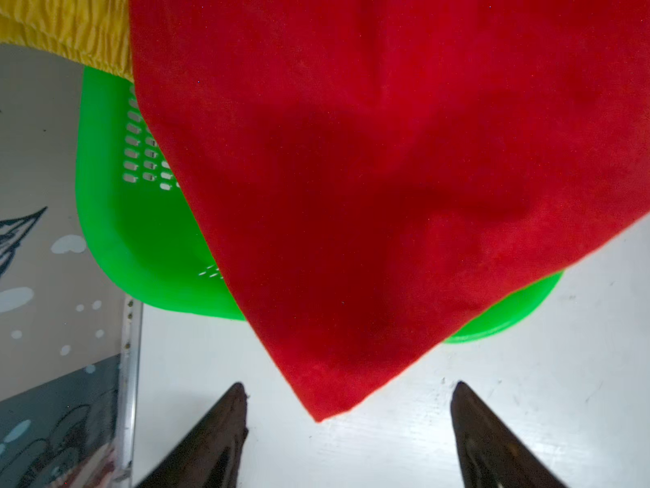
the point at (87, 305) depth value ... 0.29 meters
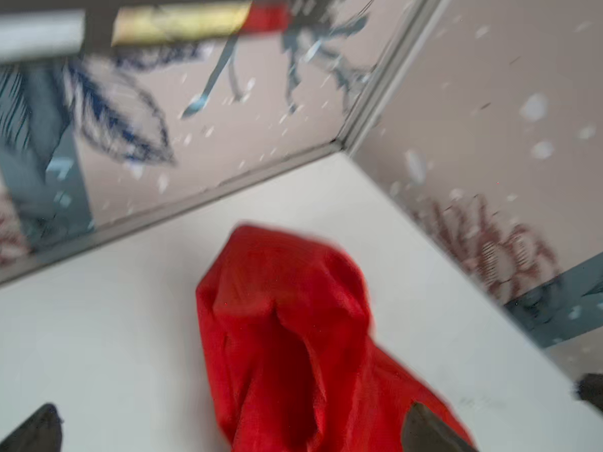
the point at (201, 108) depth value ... 0.46 meters
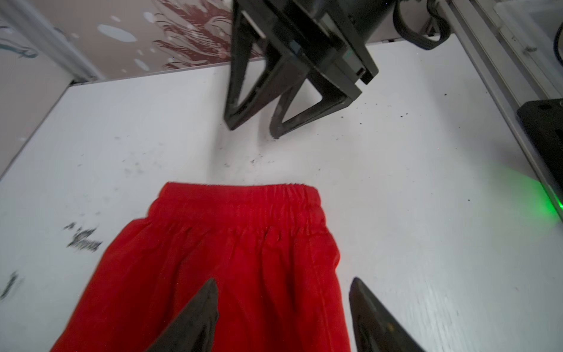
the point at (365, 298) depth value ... 0.08 meters
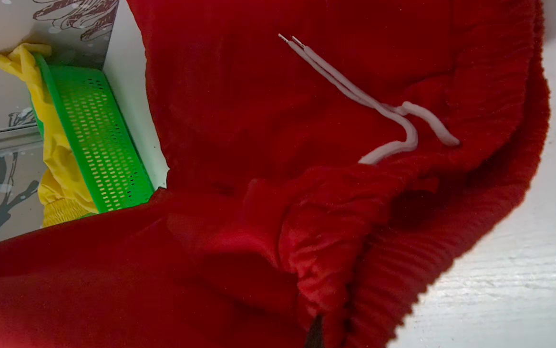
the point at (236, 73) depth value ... 0.34 meters
